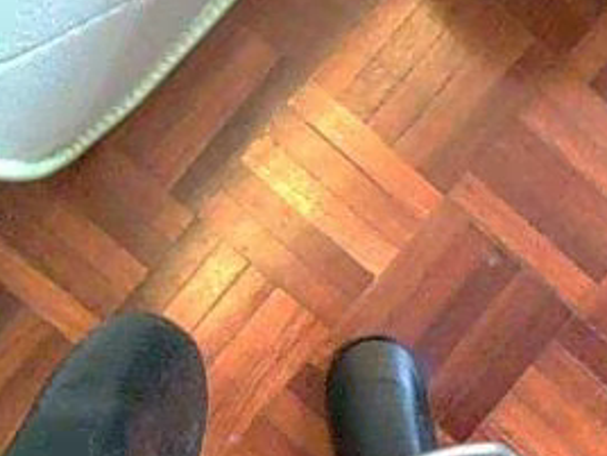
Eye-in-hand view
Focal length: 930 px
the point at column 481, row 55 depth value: 26.1 in
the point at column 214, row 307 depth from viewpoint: 25.4 in
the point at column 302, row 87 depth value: 25.9 in
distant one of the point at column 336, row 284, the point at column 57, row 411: the point at column 336, row 284
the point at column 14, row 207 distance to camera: 25.5 in
